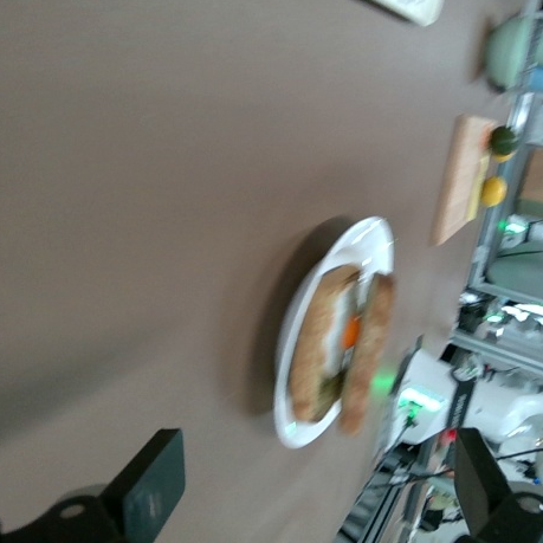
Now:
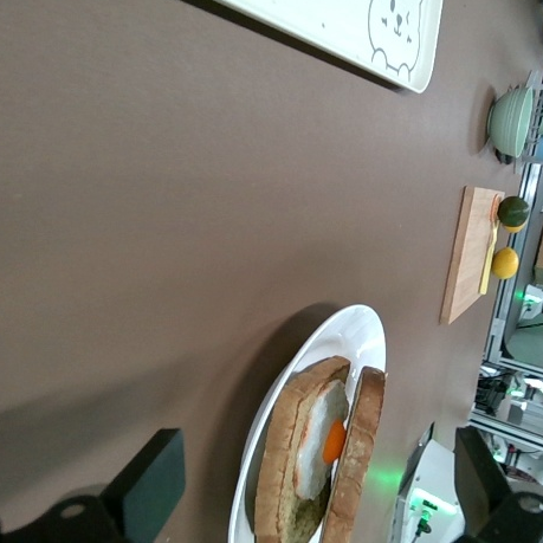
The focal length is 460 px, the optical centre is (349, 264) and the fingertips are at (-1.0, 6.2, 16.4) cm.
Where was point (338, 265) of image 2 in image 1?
[352, 185]
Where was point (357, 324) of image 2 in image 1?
[370, 235]
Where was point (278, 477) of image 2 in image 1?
[309, 355]
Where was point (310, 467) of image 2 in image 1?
[333, 349]
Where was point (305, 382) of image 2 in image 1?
[329, 282]
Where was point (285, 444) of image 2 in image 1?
[315, 329]
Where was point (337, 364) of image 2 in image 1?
[352, 270]
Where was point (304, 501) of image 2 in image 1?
[327, 376]
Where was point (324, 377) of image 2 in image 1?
[342, 279]
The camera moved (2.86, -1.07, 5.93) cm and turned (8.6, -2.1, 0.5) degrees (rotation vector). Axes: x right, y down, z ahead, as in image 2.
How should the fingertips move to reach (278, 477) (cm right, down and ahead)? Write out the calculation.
Same point in image 1: (309, 355)
Lens distortion: small
With the camera's turn undone = (309, 355) rotated by (-8.6, 2.1, -0.5) degrees = (326, 429)
Disparity in x = 326 − 278 = 48 px
Pixels from centre = 326 − 349 = -23 px
Depth = (focal length × move right − pixels from centre × move ahead) ÷ disparity = (460 × 2.86 − (-23) × 5.93) ÷ 48 = (1315.6 − (-136.39)) ÷ 48 = 1451.99 ÷ 48 = 30.2 cm
Right of the camera = (x − centre x) × depth ÷ focal length = (278 − 349) × 30.2 ÷ 460 = -4.7 cm
Down from the camera = (y − centre y) × depth ÷ focal length = (477 − 264) × 30.2 ÷ 460 = 14.0 cm
From the fingertips = (right, down, depth) − fingertips = (-4.7, 14.0, 30.2) − (-1.0, 6.2, 16.4) = (-3.7, 7.8, 13.8) cm
Between the fingers? no
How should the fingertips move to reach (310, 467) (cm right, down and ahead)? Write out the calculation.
Same point in image 1: (333, 349)
Lens distortion: small
With the camera's turn undone = (333, 349) rotated by (-8.6, 2.1, -0.5) degrees = (351, 423)
Disparity in y = 423 − 467 = -44 px
Pixels from centre = 423 − 264 = 159 px
Depth = (focal length × move down − pixels from centre × move ahead) ÷ disparity = (460 × (-1.07) − 159 × 5.93) ÷ (-44) = (-492.2 − 942.87) ÷ (-44) = -1435.07 ÷ (-44) = 32.6 cm
Right of the camera ≈ -2.8 cm
Down from the camera ≈ 14.6 cm
From the fingertips = (right, down, depth) − fingertips = (-2.8, 14.6, 32.6) − (-1.0, 6.2, 16.4) = (-1.8, 8.4, 16.2) cm
Between the fingers? no
